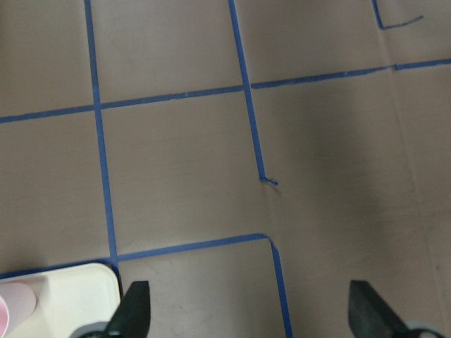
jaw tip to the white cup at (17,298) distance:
408 mm
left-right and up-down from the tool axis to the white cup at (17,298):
289 mm to the left, 141 mm down
